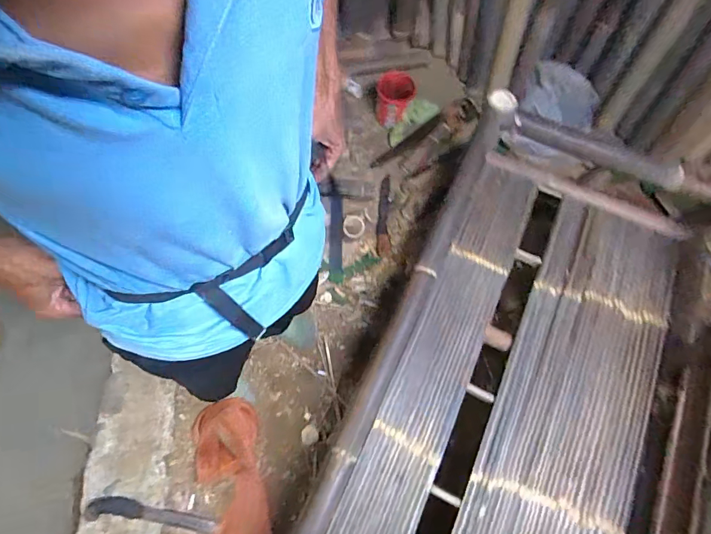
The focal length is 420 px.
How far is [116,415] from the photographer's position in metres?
1.202

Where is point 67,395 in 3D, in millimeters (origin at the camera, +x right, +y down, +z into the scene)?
(-1204, 536, 1707)

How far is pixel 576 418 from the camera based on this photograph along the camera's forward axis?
1.011 meters

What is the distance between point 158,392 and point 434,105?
141.4cm

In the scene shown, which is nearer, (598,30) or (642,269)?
(642,269)

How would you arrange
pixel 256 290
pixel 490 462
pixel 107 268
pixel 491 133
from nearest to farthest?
pixel 107 268, pixel 256 290, pixel 490 462, pixel 491 133

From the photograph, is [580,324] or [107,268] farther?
[580,324]

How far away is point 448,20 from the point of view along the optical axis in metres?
1.617

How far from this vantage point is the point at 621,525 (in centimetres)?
92.8

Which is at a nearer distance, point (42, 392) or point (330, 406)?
point (330, 406)

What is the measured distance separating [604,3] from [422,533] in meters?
1.729

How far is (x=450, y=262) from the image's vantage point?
44.45 inches

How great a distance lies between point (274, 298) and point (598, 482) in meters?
0.889

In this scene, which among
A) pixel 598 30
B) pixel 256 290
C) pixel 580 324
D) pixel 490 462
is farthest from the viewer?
pixel 598 30

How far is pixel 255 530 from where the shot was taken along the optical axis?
117.4 cm

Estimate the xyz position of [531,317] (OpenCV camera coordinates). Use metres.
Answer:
(0.455, 0.131, 1.085)

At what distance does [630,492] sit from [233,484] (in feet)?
3.316

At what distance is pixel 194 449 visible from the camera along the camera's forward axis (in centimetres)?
121.5

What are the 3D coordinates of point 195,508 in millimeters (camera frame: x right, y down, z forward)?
(-452, 683, 1165)

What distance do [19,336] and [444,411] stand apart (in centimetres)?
167.7

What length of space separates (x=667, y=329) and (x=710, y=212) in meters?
0.431

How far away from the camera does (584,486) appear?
37.51 inches

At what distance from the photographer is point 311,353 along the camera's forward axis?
1.356m
